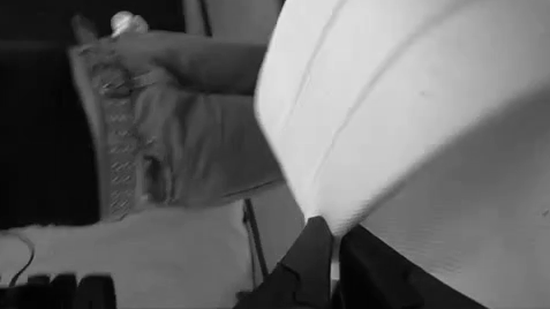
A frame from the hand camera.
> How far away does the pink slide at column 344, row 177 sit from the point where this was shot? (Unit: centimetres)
11.1
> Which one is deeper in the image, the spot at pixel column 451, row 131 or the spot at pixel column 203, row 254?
spot at pixel column 203, row 254
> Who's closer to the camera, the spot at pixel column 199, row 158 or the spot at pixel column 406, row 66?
spot at pixel column 406, row 66
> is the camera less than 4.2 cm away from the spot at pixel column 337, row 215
no
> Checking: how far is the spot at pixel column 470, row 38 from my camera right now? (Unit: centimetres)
9.0
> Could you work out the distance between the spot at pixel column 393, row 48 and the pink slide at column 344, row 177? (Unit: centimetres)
3.9
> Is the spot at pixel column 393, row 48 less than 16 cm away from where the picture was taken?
yes
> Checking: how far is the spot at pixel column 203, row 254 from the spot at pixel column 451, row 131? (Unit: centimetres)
214.8
